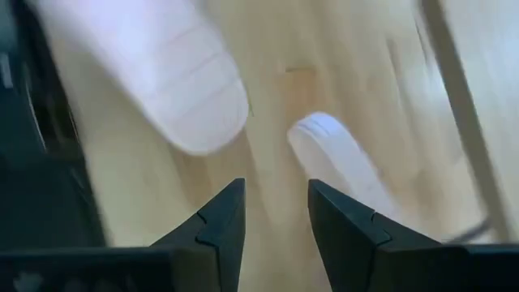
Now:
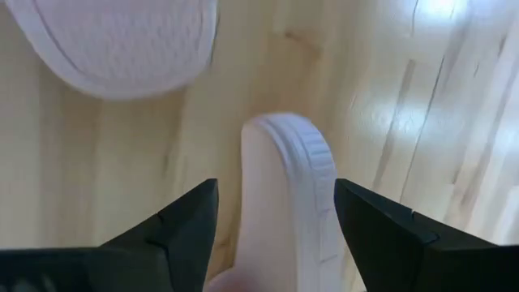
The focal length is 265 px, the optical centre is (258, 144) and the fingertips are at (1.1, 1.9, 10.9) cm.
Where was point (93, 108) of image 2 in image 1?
[202, 164]
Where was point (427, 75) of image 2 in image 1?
[410, 45]
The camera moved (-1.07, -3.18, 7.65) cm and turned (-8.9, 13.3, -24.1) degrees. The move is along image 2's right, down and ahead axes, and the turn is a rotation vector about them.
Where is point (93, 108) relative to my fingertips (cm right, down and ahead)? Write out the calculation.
Same point in image 1: (202, 164)
Lens distortion: small
Corrected for the turn = (202, 164) rotated by (8.9, -13.3, 24.1) degrees = (139, 83)
Parallax in x = 139 − 93 = 46 px
Pixels from centre = 139 − 258 = -119 px
Depth = (focal length × move right − pixels from centre × move ahead) ÷ parallax = (265 × (-1.07) − (-119) × 7.65) ÷ 46 = (-283.55 − (-910.35)) ÷ 46 = 626.8 ÷ 46 = 13.6 cm
Right of the camera = (x − centre x) × depth ÷ focal length = (93 − 258) × 13.6 ÷ 265 = -8.5 cm
Down from the camera = (y − centre y) × depth ÷ focal length = (108 − 144) × 13.6 ÷ 265 = -1.8 cm
From the fingertips = (right, down, depth) − fingertips = (-8.5, -1.8, 13.6) − (1.1, 1.9, 10.9) = (-9.6, -3.7, 2.7) cm
Would the fingertips close on that exact spot? no
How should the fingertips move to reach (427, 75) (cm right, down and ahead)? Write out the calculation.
Same point in image 1: (410, 45)
Lens distortion: small
Corrected for the turn = (410, 45) rotated by (8.9, -13.3, 24.1) degrees = (376, 67)
Parallax in x = 376 − 427 = -51 px
Pixels from centre = 376 − 258 = 118 px
Depth = (focal length × move right − pixels from centre × move ahead) ÷ parallax = (265 × (-1.07) − 118 × 7.65) ÷ (-51) = (-283.55 − 902.7) ÷ (-51) = -1186.25 ÷ (-51) = 23.3 cm
Right of the camera ≈ 15.1 cm
Down from the camera ≈ -6.1 cm
From the fingertips = (right, down, depth) − fingertips = (15.1, -6.1, 23.3) − (1.1, 1.9, 10.9) = (14.0, -8.0, 12.4) cm
Would the fingertips close on that exact spot? no
